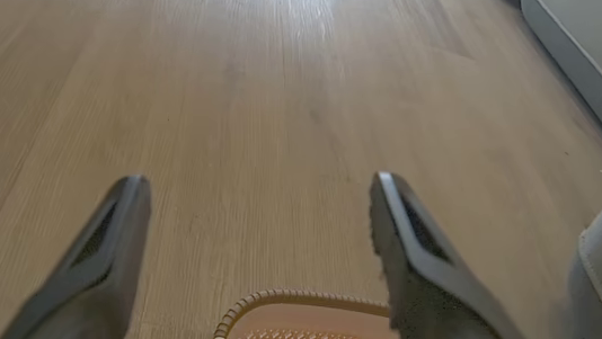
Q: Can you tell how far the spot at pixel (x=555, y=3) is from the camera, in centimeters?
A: Its depth is about 157.2 cm.
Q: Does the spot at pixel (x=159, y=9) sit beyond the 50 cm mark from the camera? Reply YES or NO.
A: YES
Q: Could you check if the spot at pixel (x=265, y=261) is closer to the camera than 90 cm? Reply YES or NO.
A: YES
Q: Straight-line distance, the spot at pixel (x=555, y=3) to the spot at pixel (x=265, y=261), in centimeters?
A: Roughly 128.7 cm.
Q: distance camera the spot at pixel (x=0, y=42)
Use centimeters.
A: Looks like 85.5 cm.
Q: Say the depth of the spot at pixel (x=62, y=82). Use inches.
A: Its depth is about 33.1 in.
